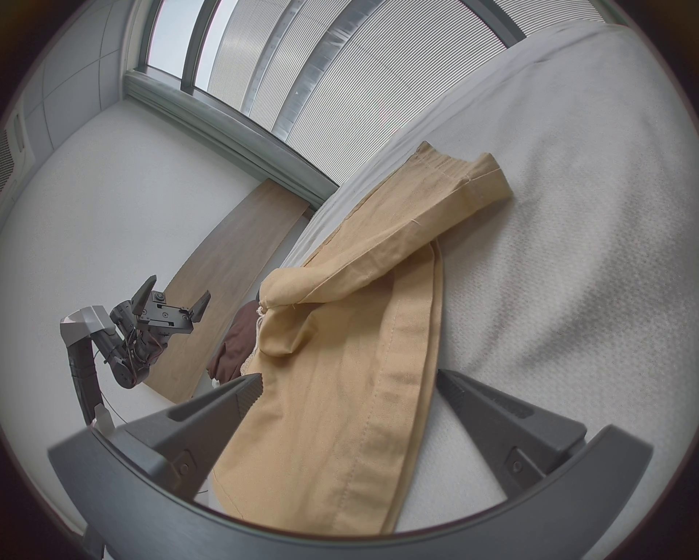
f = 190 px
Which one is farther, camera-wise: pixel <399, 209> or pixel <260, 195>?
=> Pixel <260, 195>.
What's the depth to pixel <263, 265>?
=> Approx. 106.4 cm.
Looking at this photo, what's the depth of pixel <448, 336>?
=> Approx. 7.9 cm.
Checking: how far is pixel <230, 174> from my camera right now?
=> Approx. 117.5 cm.
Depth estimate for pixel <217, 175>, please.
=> Approx. 110.9 cm.
